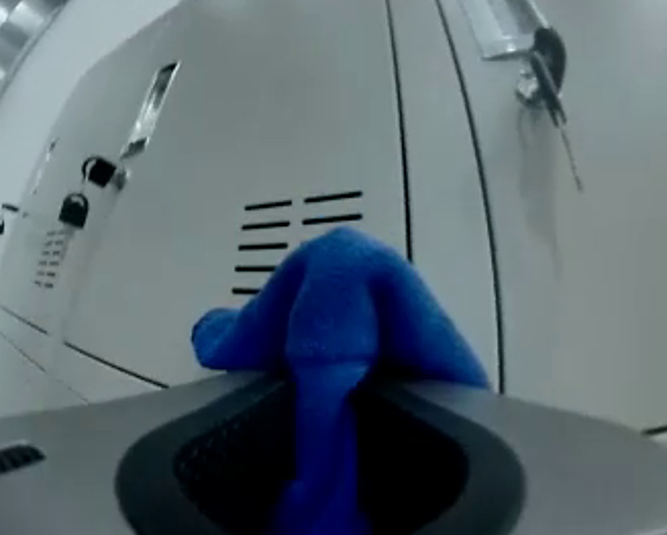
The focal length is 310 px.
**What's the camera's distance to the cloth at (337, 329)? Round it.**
0.09 meters

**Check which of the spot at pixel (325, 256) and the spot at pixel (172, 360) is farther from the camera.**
the spot at pixel (172, 360)

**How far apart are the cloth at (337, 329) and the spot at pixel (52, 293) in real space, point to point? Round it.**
0.30 meters

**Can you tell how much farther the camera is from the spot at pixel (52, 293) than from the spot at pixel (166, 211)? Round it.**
0.05 meters

